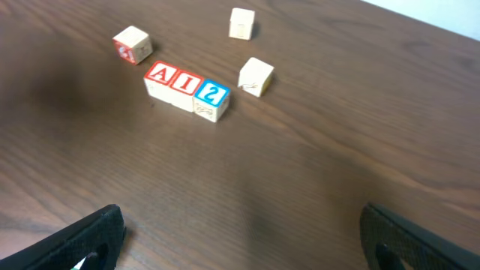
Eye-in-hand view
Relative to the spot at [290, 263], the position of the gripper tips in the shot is higher.
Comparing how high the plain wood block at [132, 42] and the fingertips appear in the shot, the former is higher.
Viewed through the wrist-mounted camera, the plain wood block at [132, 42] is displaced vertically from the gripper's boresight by 5.1cm up.
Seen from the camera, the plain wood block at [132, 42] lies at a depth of 28.6cm.
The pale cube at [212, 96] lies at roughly 25.9cm from the camera.
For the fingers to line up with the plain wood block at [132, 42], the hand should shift 12.6cm left.
